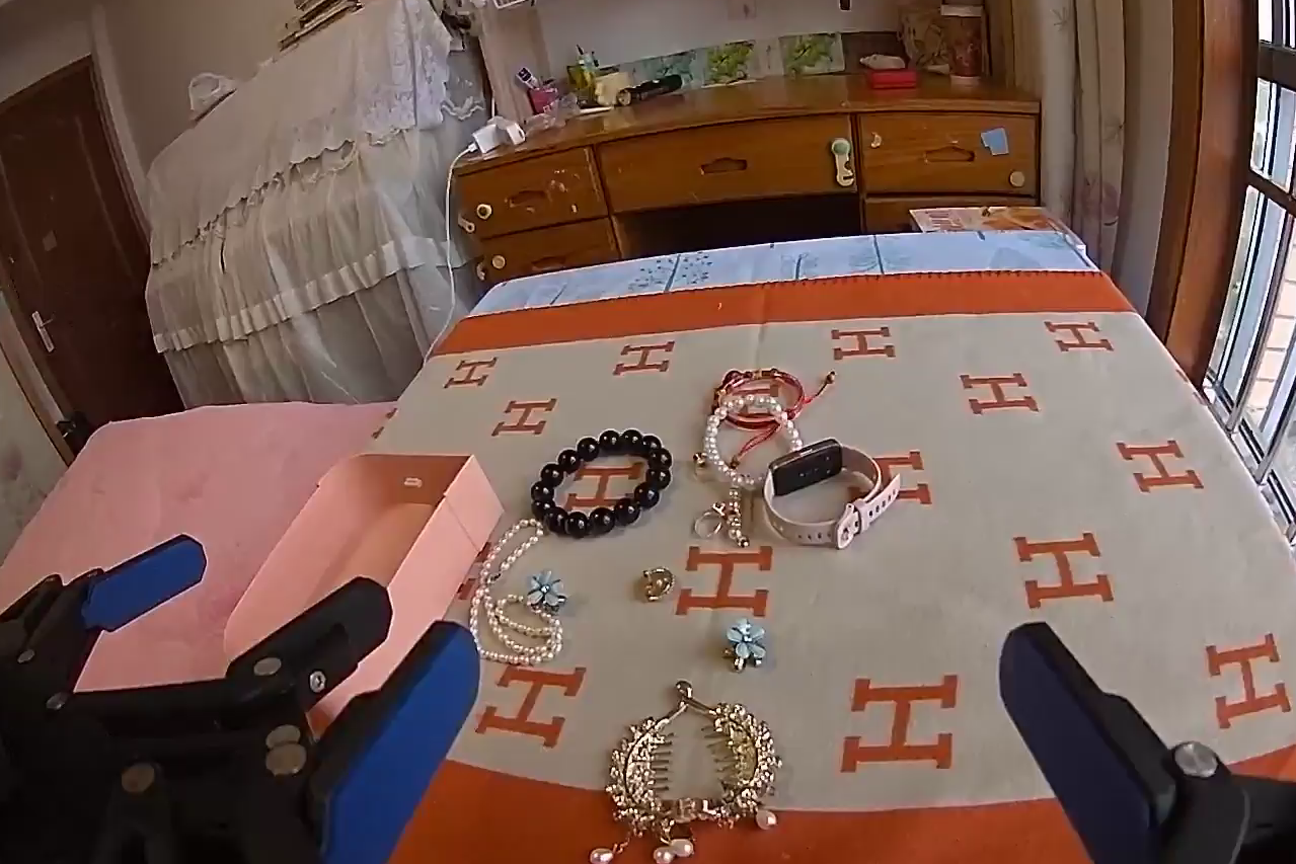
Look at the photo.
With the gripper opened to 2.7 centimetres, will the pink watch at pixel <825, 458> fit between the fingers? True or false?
False.

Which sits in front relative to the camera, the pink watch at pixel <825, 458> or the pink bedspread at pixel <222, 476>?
The pink watch.

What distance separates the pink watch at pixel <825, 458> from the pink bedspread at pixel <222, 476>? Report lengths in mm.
Roughly 947 millimetres.

